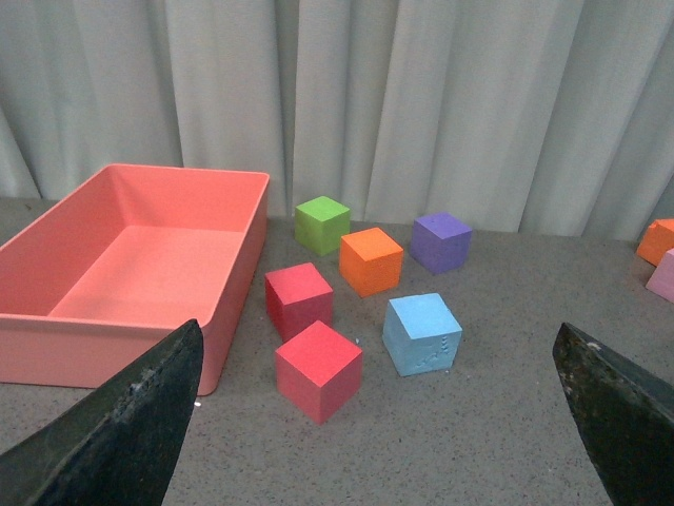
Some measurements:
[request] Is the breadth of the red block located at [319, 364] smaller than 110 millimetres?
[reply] Yep.
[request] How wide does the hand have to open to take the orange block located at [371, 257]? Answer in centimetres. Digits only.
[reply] 9.1
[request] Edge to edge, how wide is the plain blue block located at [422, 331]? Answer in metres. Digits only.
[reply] 0.088
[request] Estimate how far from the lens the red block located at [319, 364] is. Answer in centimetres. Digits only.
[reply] 38.0
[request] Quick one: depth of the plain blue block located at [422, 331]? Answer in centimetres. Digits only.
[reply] 42.2
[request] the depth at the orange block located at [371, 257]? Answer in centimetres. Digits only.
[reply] 52.7
